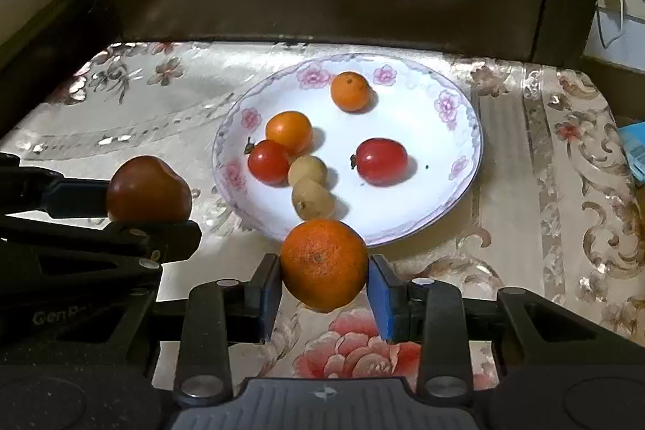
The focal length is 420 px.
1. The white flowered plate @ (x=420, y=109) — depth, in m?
0.308 meters from the camera.
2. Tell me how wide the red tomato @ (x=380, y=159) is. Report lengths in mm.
About 37 millimeters, judging by the image.
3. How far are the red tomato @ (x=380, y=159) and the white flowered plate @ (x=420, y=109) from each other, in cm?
roughly 7.2 centimeters
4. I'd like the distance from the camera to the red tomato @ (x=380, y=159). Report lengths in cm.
26.0 centimeters from the camera.
